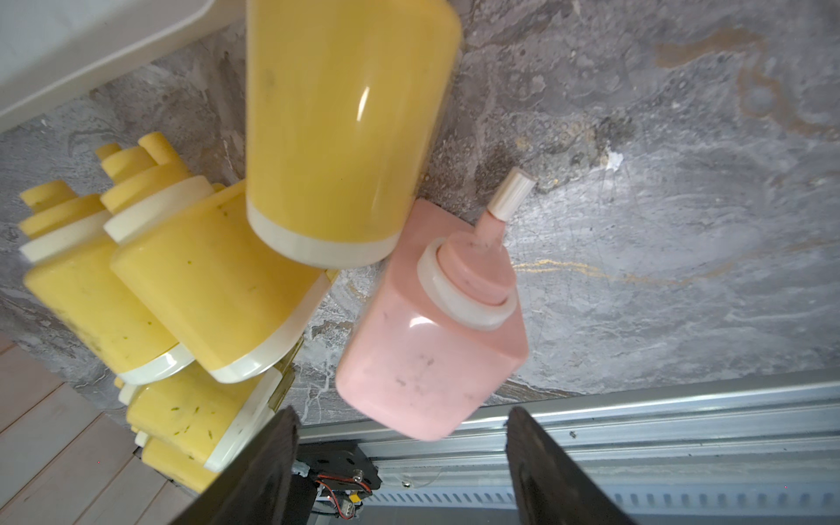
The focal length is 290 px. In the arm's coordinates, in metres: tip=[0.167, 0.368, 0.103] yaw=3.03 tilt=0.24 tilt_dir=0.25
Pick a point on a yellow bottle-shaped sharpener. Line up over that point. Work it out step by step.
Yellow bottle-shaped sharpener: pixel (71, 279)
Going straight down, the gripper lands at: (412, 393)
Gap right in the picture ~ -0.131 m
Gap up in the picture ~ 0.029 m
Picture right, in the arm's axes = (cos(yaw), sin(yaw)) = (cos(3.03), sin(3.03)) = (-0.994, 0.111)
Picture up, in the arm's axes = (-sin(yaw), cos(yaw)) = (-0.111, -0.994)
Move = gap right * picture right + gap up * picture up = -0.131 * (-0.994, 0.111) + 0.029 * (-0.111, -0.994) = (0.127, -0.043) m
Target = tip + move = (0.167, 0.368) + (0.127, -0.043) = (0.294, 0.325) m
Distance to move = sqrt(0.127**2 + (-0.043)**2) = 0.134 m
Lined up already (within 0.02 m)? 0.134 >= 0.02, so no
